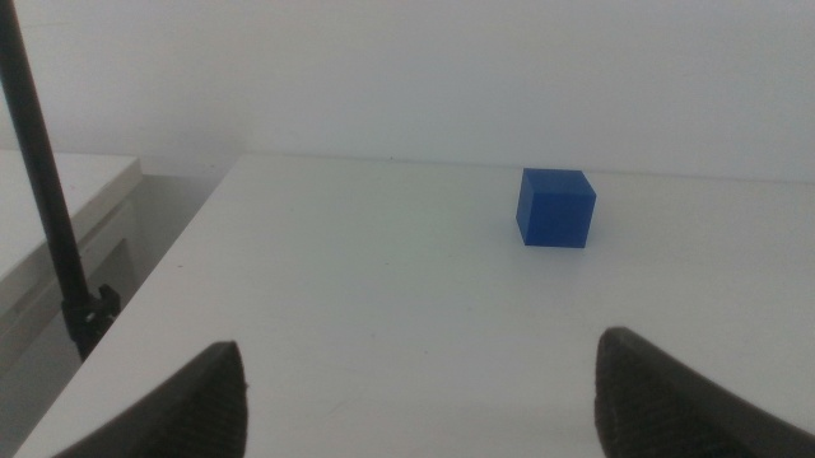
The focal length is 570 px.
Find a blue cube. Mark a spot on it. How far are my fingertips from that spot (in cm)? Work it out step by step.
Where the fingertips would meet: pixel (431, 370), depth ≈ 11.9 cm
Blue cube: pixel (557, 206), depth ≈ 46.7 cm
Forward = object depth - fingertip depth = 46.7 - 11.9 = 34.8 cm
Right of the fingertips ≈ 11.2 cm
Down from the fingertips ≈ -4.9 cm
Distance = √(forward² + right² + down²) = √(34.8² + 11.2² + (-4.9)²) = 36.9 cm
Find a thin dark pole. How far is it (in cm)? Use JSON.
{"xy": [50, 205], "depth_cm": 43.6}
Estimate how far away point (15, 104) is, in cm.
38.9
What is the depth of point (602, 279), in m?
0.451
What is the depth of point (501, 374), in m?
0.356
